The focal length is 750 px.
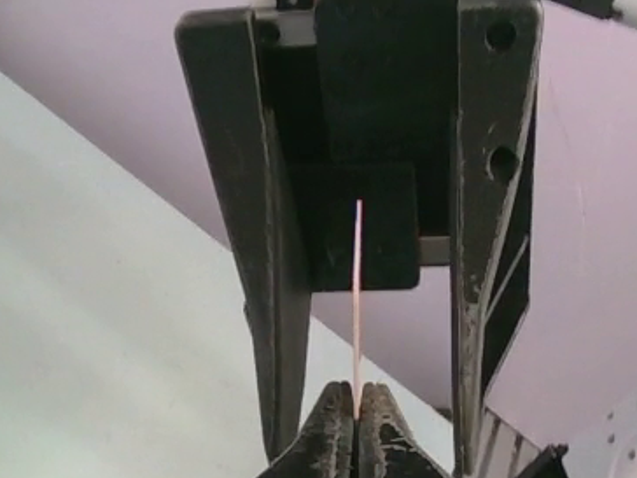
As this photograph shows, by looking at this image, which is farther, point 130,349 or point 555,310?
point 555,310

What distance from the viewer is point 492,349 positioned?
0.752 feet

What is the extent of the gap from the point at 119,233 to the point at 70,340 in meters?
0.170

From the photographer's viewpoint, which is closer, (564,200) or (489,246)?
(489,246)

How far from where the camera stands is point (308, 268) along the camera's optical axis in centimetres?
24.1

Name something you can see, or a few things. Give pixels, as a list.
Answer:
- card [356,300]

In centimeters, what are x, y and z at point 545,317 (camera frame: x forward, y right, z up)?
(75.0, 23.1, -8.1)

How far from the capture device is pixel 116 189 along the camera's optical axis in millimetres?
746

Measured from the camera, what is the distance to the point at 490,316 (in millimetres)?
232

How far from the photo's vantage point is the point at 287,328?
0.673 feet

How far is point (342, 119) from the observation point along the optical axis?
22.0cm

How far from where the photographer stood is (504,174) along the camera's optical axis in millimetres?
198

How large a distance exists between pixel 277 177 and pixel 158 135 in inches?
25.97

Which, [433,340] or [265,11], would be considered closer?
[265,11]

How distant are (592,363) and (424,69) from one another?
615mm

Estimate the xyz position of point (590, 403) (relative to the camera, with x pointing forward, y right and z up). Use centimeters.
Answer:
(75.4, 28.4, -17.1)

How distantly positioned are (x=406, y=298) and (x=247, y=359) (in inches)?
9.04

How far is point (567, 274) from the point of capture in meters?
0.732
